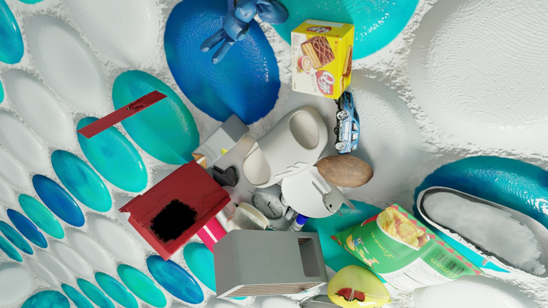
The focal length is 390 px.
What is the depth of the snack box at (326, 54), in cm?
63.1
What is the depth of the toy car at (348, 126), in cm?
68.7
